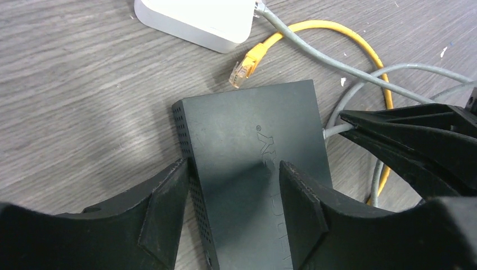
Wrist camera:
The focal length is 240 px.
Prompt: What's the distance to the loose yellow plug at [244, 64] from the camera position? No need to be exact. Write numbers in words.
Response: Sixteen centimetres

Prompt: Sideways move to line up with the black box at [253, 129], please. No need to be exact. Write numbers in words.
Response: Right: one centimetre

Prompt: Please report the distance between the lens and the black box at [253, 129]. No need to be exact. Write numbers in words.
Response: Fifteen centimetres

